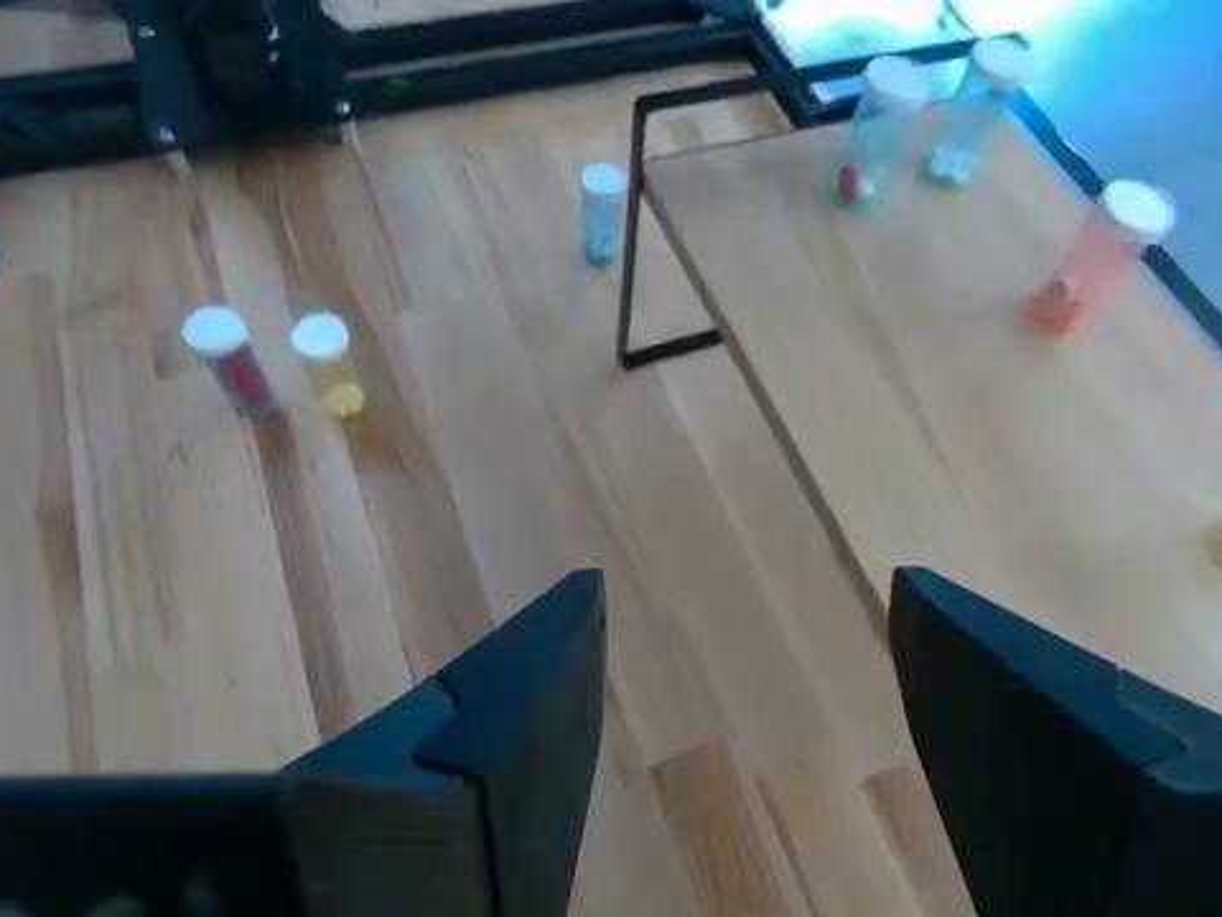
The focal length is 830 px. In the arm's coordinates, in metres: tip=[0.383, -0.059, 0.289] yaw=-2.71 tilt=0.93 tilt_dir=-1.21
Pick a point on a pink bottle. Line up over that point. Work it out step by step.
Pink bottle: at (1129, 225)
Spot straight below the gripper: (641, 866)
Gap right in the picture: about 0.157 m
Gap up in the picture: about 0.186 m
Picture right, in the arm's axes = (cos(yaw), sin(yaw)) = (cos(-2.71), sin(-2.71)) = (-0.908, -0.418)
Picture up, in the arm's axes = (-sin(yaw), cos(yaw)) = (0.418, -0.908)
Move = gap right * picture right + gap up * picture up = 0.157 * (-0.908, -0.418) + 0.186 * (0.418, -0.908) = (-0.065, -0.235) m
Goal = tip + move = (0.383, -0.059) + (-0.065, -0.235) = (0.318, -0.294) m
Length of the move = sqrt((-0.065)^2 + (-0.235)^2) = 0.244 m
Already lined up (within 0.02 m)? 0.244 >= 0.02, so no
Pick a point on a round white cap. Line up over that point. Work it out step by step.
Round white cap: at (897, 85)
Spot straight below the gripper: (641, 866)
Gap right in the picture: about 0.083 m
Gap up in the picture: about 0.262 m
Picture right, in the arm's axes = (cos(yaw), sin(yaw)) = (cos(-2.71), sin(-2.71)) = (-0.908, -0.418)
Picture up, in the arm's axes = (-sin(yaw), cos(yaw)) = (0.418, -0.908)
Move = gap right * picture right + gap up * picture up = 0.083 * (-0.908, -0.418) + 0.262 * (0.418, -0.908) = (0.034, -0.273) m
Goal = tip + move = (0.383, -0.059) + (0.034, -0.273) = (0.417, -0.332) m
Length of the move = sqrt(0.034^2 + (-0.273)^2) = 0.275 m
Already lined up (within 0.02 m)? 0.275 >= 0.02, so no
